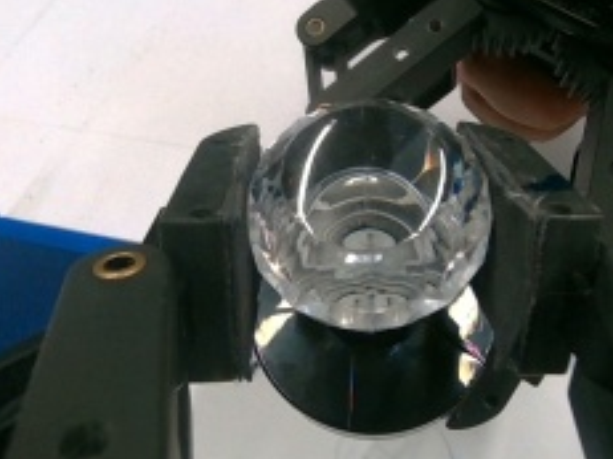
Q1. How wide is the faceted crystal knob at column 367, row 192 from the gripper's point of view (cm)? Roughly is fine. Just the number.
A1. 4

Q2. What's the distance to the faceted crystal knob at column 367, row 192 from the camera position (cm)? Roughly is fine. Just the number.
A2. 9

